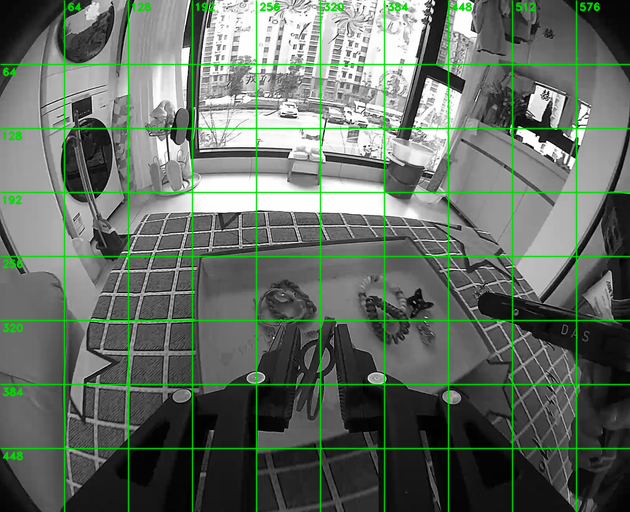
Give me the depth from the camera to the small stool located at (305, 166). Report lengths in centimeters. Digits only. 173.6
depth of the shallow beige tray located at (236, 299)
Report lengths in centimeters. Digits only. 25.4
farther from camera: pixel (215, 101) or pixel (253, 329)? pixel (215, 101)
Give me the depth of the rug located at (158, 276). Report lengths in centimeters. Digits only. 25.9
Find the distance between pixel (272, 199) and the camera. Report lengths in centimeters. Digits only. 153.1
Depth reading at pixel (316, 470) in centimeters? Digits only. 14.6
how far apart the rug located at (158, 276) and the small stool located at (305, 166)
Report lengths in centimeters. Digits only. 168.2
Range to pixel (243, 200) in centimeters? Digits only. 147.3
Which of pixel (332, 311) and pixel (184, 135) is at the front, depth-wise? pixel (332, 311)
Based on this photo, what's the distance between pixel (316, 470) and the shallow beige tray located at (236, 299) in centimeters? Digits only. 18.9
